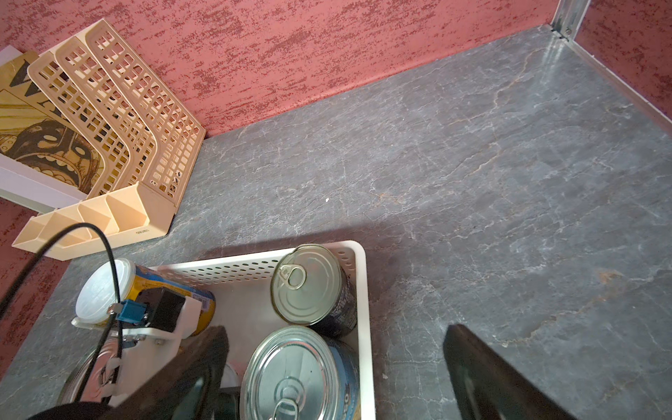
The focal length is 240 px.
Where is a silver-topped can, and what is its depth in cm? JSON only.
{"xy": [313, 298], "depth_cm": 22.0}
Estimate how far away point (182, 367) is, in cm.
7.3
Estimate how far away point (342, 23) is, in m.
0.480
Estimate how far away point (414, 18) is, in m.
0.475
